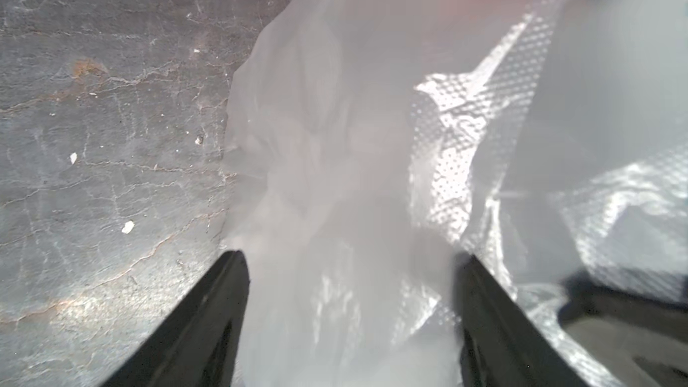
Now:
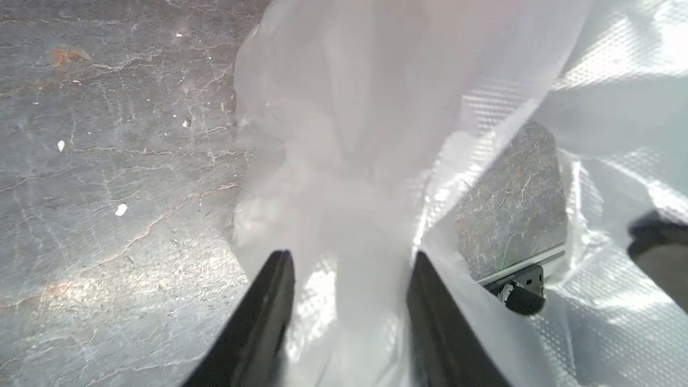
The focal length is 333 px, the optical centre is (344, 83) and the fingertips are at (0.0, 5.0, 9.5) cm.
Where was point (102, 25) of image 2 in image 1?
[121, 38]
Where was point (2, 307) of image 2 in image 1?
[3, 323]
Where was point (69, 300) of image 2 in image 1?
[69, 320]
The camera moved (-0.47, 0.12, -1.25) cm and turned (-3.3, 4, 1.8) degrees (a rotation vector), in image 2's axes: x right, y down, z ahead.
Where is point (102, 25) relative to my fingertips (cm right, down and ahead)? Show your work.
Match in image 1: (121, 38)
Lens distortion: small
Corrected for the turn = (121, 38) rotated by (3.3, -4, -1.8) degrees = (82, 23)
Parallax in x = 82 - 102 = -20 px
Pixels from centre = 82 - 344 = -262 px
Depth = (focal length × move right - pixels from centre × move ahead) / parallax = (333 × (-0.47) - (-262) × (-1.25)) / (-20) = (-156.51 - 327.5) / (-20) = -484.01 / (-20) = 24.2 cm
Right of the camera ≈ -17.7 cm
Down from the camera ≈ -3.9 cm
Offset = (right, down, depth) - fingertips = (-17.7, -3.9, 24.2) - (0.0, 5.0, 9.5) = (-17.7, -8.9, 14.7) cm
Would the fingertips close on that exact spot? no
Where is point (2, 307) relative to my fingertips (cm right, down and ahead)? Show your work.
Match in image 1: (3, 323)
Lens distortion: small, but non-square pixels can throw off triangulation
Depth ≈ 21.4 cm
Right of the camera ≈ -22.1 cm
Down from the camera ≈ 13.6 cm
Offset = (right, down, depth) - fingertips = (-22.1, 13.6, 21.4) - (0.0, 5.0, 9.5) = (-22.1, 8.6, 11.9) cm
Would the fingertips close on that exact spot? no
